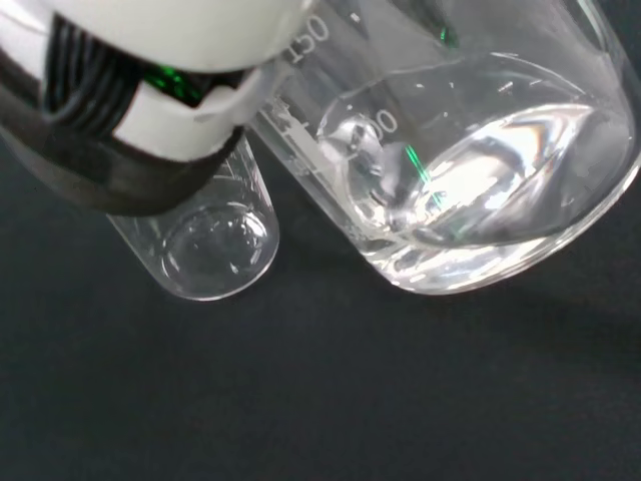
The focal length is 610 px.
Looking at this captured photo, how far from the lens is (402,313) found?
257 mm

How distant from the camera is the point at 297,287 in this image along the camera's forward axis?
0.902 ft

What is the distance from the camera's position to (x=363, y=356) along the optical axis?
0.816ft

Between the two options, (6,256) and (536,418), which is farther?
(6,256)

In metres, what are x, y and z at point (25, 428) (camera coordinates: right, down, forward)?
(-0.124, 0.078, 0.257)

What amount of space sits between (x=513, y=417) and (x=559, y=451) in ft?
0.060

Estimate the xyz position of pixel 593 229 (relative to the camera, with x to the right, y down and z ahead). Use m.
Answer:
(0.115, -0.005, 0.264)

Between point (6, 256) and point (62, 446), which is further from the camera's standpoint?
point (6, 256)

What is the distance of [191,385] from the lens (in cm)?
25.5

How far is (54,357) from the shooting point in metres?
0.276

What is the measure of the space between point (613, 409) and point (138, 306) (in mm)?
202

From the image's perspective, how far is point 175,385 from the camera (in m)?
0.257

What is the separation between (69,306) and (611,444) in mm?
237

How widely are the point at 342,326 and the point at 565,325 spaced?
0.290ft

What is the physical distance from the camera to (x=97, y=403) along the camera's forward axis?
25.8cm

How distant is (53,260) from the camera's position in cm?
31.3

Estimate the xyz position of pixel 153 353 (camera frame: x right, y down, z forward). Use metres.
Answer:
(-0.074, 0.049, 0.268)

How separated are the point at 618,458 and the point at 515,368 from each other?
0.146 ft

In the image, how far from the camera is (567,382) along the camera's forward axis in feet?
0.746

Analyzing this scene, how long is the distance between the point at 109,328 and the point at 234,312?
0.193ft
